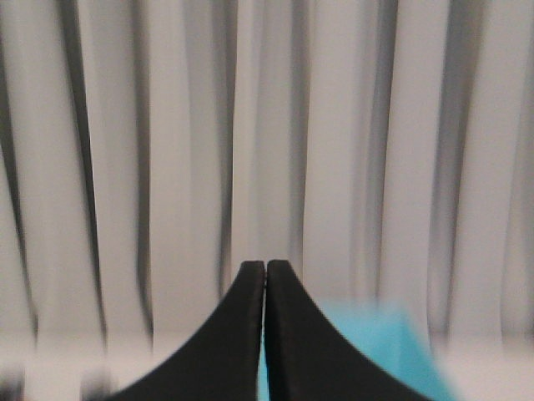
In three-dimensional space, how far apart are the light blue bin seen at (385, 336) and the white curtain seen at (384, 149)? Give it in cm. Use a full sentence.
Between the light blue bin seen at (385, 336) and the white curtain seen at (384, 149), the distance is 27.4 cm.
